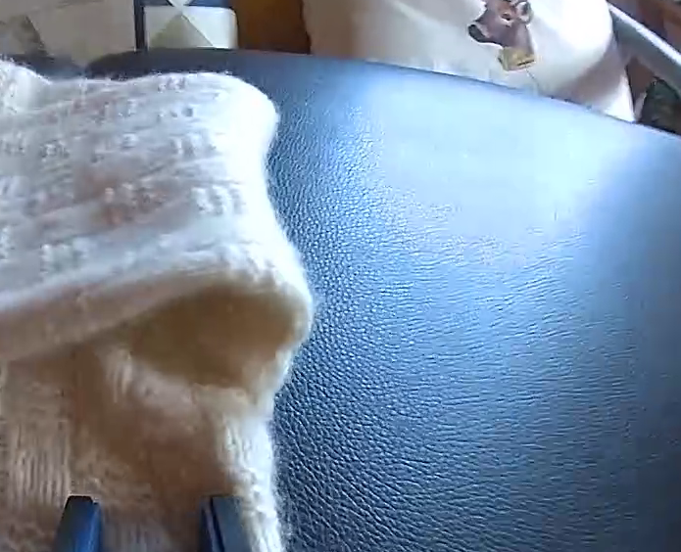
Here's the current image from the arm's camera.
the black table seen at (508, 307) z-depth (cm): 23.0
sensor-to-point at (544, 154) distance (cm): 33.9
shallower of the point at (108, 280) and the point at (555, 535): point at (108, 280)
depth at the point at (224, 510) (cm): 10.2
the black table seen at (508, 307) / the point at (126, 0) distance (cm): 58.4
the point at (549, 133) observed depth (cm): 36.4
